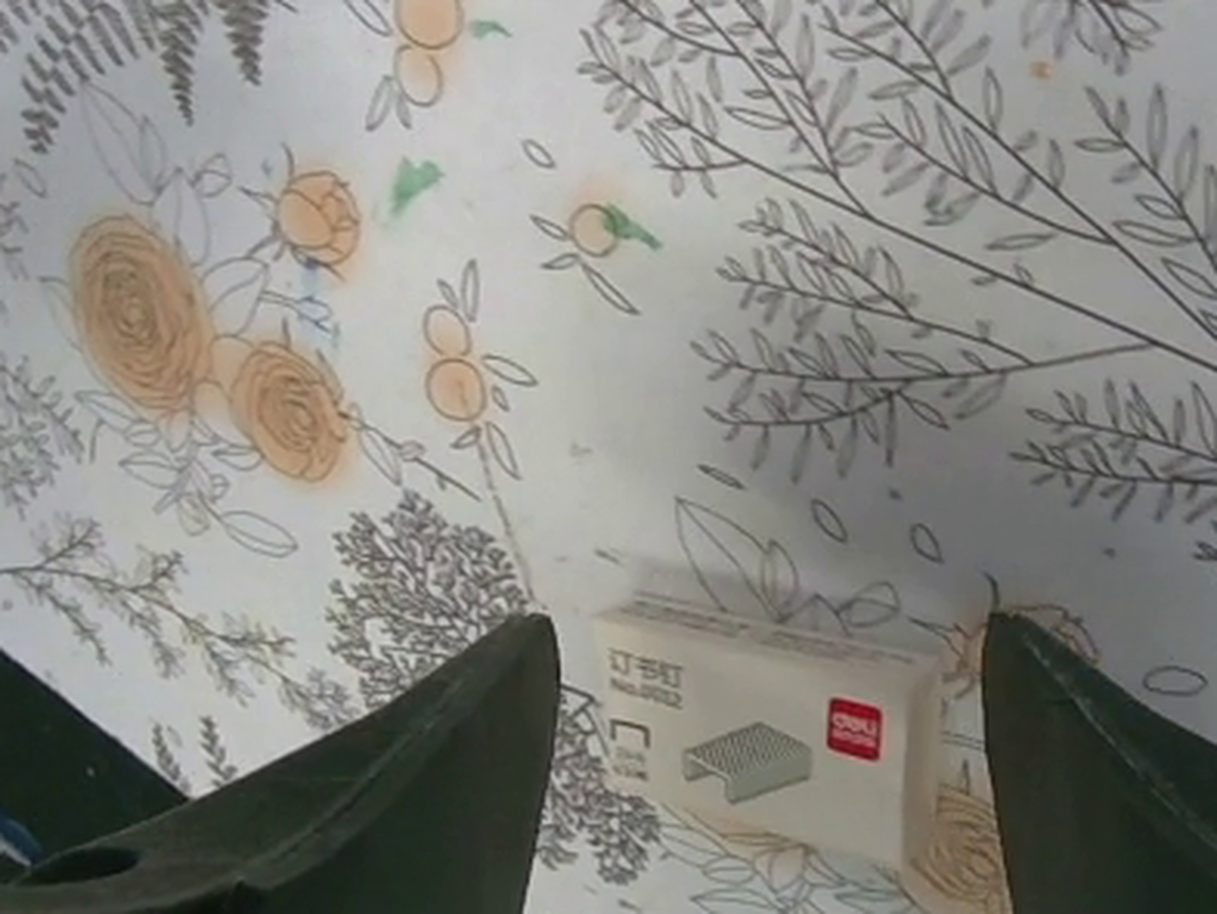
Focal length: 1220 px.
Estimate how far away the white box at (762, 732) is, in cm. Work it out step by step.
True size ≈ 3.1 cm
Edge pixels: (743, 821), (785, 630)
Size in pixels = √((785 - 743)² + (821 - 630)²) = 196 px
Depth = focal length × true size / size in pixels = 1220 × 3.1 / 196 = 19.3 cm
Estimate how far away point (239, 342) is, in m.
0.23
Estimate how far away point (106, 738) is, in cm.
29.8
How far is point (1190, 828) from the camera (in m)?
0.08
